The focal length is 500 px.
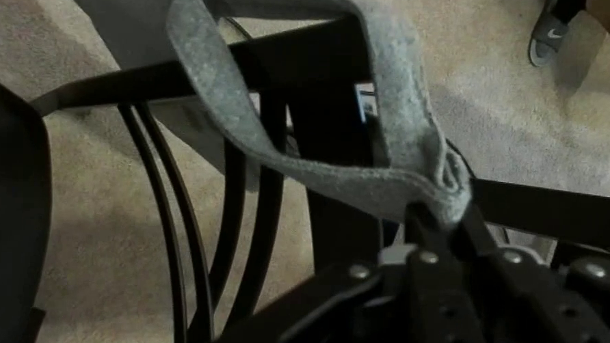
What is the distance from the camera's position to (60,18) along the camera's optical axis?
94.2 centimetres

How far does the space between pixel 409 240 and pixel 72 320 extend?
3.338ft

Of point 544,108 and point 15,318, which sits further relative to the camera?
point 544,108

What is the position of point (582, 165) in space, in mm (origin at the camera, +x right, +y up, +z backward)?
(952, 24, -1641)

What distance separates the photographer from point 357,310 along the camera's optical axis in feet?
0.374

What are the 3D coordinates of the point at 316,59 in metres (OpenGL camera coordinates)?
(0.005, 0.049, -0.223)

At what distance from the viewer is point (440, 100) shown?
4.406 ft

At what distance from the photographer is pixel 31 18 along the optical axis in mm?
924

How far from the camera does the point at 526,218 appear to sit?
2.726 feet

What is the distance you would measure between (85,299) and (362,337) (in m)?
1.016

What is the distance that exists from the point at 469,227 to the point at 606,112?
6.061 ft

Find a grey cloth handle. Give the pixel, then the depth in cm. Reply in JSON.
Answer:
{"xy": [401, 90], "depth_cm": 16.7}

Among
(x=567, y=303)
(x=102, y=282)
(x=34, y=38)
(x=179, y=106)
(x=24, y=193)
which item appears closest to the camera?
(x=567, y=303)

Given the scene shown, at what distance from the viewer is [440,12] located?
1313mm

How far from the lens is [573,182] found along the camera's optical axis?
163.0 centimetres

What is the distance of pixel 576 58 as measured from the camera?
5.168 feet

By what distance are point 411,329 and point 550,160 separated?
1.661 m

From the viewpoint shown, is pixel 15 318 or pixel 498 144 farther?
pixel 498 144
